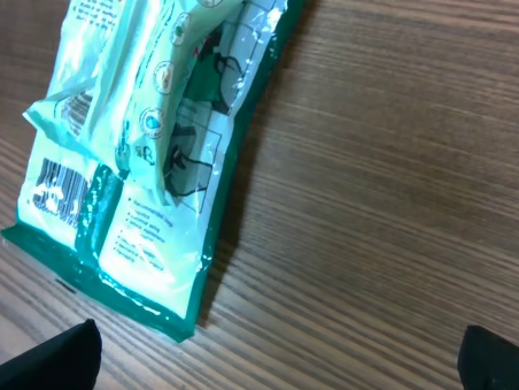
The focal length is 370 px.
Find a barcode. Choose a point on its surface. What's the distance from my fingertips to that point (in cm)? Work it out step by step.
Where the fingertips would meet: pixel (279, 343), depth ~ 9.5 cm
Barcode: pixel (62, 185), depth ~ 21.3 cm
Forward = object depth - fingertip depth = 21.3 - 9.5 = 11.8 cm
Right of the fingertips ~ -12.5 cm
Down from the fingertips ~ -4.7 cm
Total distance = sqrt(forward**2 + right**2 + down**2) = sqrt(11.8**2 + (-12.5)**2 + (-4.7)**2) = 17.8 cm
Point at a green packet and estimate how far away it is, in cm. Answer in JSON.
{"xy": [124, 245], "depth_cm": 20.2}
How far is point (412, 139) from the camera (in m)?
0.155
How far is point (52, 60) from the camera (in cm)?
23.1
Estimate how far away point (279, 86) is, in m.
0.175
